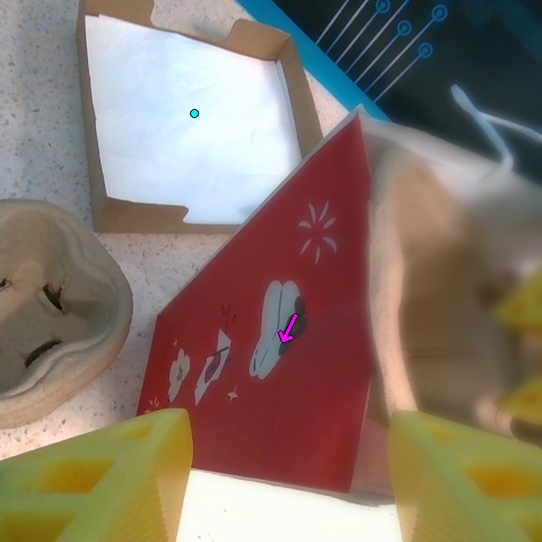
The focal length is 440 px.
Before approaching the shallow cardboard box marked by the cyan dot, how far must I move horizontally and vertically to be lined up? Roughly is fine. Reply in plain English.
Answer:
For a straight-on approach to the shallow cardboard box marked by the cyan dot, shift the end effector 9 centimeters left and 2 centimeters up.
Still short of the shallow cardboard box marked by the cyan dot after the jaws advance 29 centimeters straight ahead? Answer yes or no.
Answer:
yes
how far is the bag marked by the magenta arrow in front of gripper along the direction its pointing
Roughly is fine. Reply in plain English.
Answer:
Only counting the approach direction, the bag marked by the magenta arrow is forward of the fingertip plane by 5 centimeters.
